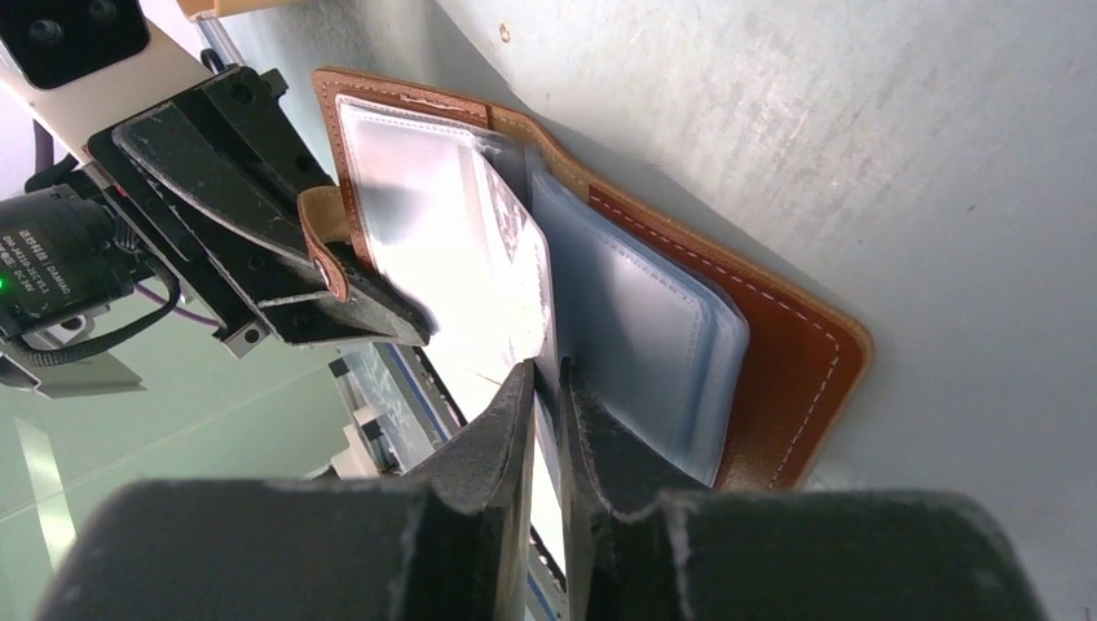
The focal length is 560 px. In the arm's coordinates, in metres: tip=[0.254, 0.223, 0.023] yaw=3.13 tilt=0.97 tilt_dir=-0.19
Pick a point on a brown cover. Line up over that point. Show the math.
Brown cover: at (789, 362)
Going straight down, the gripper lands at: (589, 352)
Gap right in the picture ≈ 0.053 m
Gap up in the picture ≈ 0.047 m
Picture right, in the arm's axes = (cos(yaw), sin(yaw)) = (cos(3.13), sin(3.13)) = (-1.000, 0.012)
Picture up, in the arm's axes = (-sin(yaw), cos(yaw)) = (-0.012, -1.000)
Move = gap right * picture right + gap up * picture up = 0.053 * (-1.000, 0.012) + 0.047 * (-0.012, -1.000) = (-0.054, -0.046) m
New position = tip + move = (0.254, 0.223) + (-0.054, -0.046) = (0.200, 0.177) m
Length of the move = sqrt((-0.054)^2 + (-0.046)^2) = 0.071 m
Lined up already (within 0.02 m)? 0.071 >= 0.02, so no
